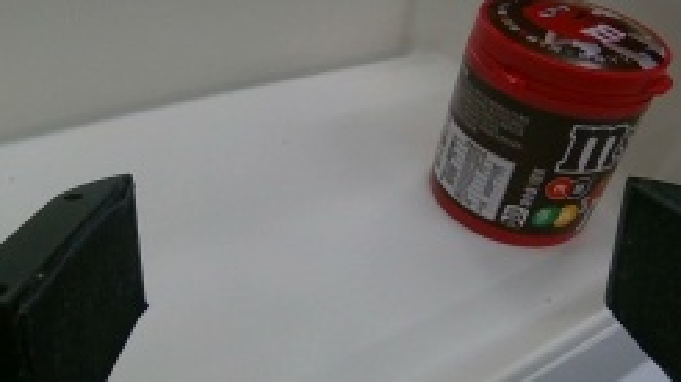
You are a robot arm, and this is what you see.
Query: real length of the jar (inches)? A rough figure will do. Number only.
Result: 4
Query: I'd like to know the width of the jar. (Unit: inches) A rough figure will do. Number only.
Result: 2
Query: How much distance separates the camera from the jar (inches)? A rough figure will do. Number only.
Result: 8
